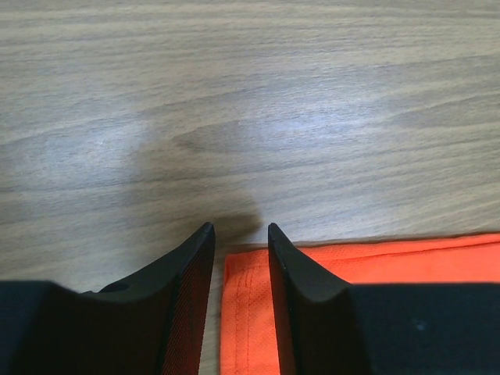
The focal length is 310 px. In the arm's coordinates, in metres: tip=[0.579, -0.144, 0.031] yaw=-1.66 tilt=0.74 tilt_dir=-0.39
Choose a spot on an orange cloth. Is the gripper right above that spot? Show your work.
Orange cloth: pixel (464, 259)
Going straight down, the gripper lands at: (235, 225)
Offset right in the picture ≈ 0.146 m
Offset up in the picture ≈ -0.032 m
Picture right, in the arm's axes = (cos(yaw), sin(yaw)) = (cos(-1.66), sin(-1.66)) = (-0.089, -0.996)
Picture up, in the arm's axes = (-sin(yaw), cos(yaw)) = (0.996, -0.089)
Move = offset right · picture right + offset up · picture up = 0.146 · (-0.089, -0.996) + (-0.032) · (0.996, -0.089) = (-0.045, -0.143) m
New position = tip + move = (0.579, -0.144) + (-0.045, -0.143) = (0.534, -0.287) m
Length of the move = √((-0.045)² + (-0.143)²) = 0.150 m
Lined up (within 0.02 m)? 0.150 ≥ 0.02, so no
